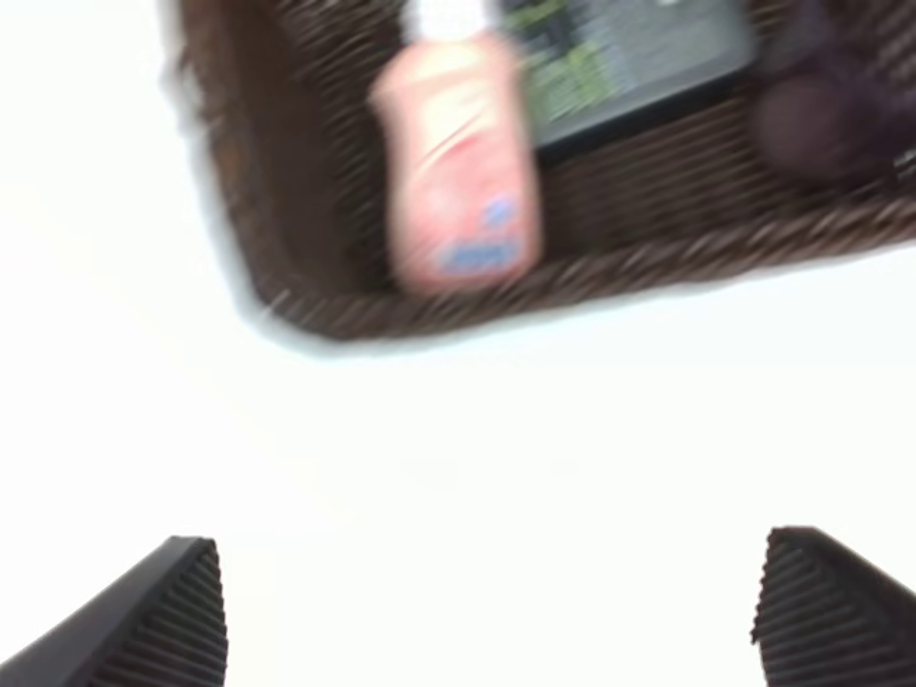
Compared with the jaws, the brown basket at (573, 285) is off to the right.
The alignment correction needed for the pink bottle at (455, 178) in the gripper's own frame is 0.6cm to the left and 0.9cm up.
For the fingertips to be even with the pink bottle at (455, 178), the arm must advance 21.4cm.
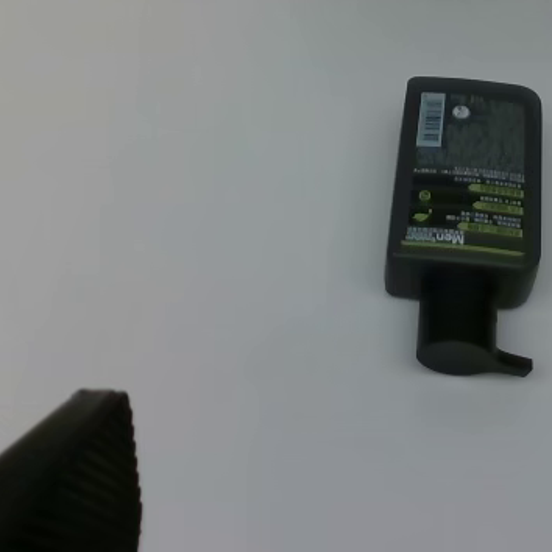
Compared with the jaws, the pump bottle at (465, 195) is off to the right.
For the fingertips to be even with the pump bottle at (465, 195), the arm must advance 26.6cm.
